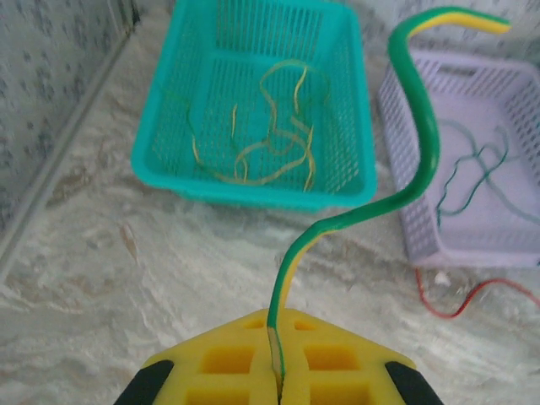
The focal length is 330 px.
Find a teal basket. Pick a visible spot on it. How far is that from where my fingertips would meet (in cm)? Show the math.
Where the fingertips would meet: at (278, 327), depth ≈ 9.3 cm
Teal basket: at (224, 44), depth ≈ 55.1 cm
Forward = object depth - fingertip depth = 55.1 - 9.3 = 45.8 cm
Right of the fingertips ≈ -8.5 cm
Down from the fingertips ≈ -30.1 cm
Straight-line distance = √(forward² + right² + down²) = √(45.8² + (-8.5)² + (-30.1)²) = 55.5 cm
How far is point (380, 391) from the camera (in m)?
0.055
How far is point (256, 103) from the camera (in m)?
0.524
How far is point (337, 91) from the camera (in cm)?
48.6
